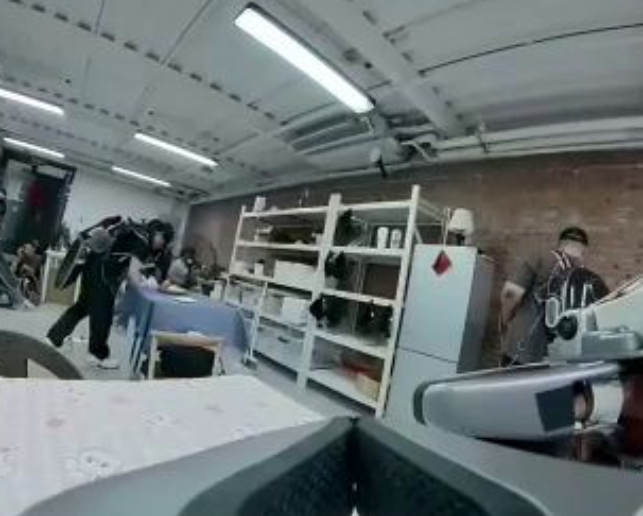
I want to know how far the tablecloth at (102, 442) is from the camera.
A. 0.45 m
B. 0.15 m
C. 0.08 m
D. 0.26 m
A

What depth does the camera see the spot at (162, 98) at?
A. 3.63 m
B. 5.60 m
C. 8.65 m
D. 2.35 m
A

How distant is the spot at (223, 334) from the tablecloth at (102, 442)?
A. 1.17 m
B. 1.67 m
B

What distance is the spot at (446, 372) from the camera at?
A. 2.19 m
B. 1.23 m
A

is the spot at (223, 334) more distant from the lens than the spot at (238, 247)
A. No
B. Yes
A

Please tell me the depth of the spot at (465, 177) as seen from the camera.
A. 12.99 m
B. 1.47 m
C. 3.04 m
D. 6.28 m
C

Check if the spot at (94, 37) is closer to camera than the spot at (213, 213).
A. No
B. Yes
B

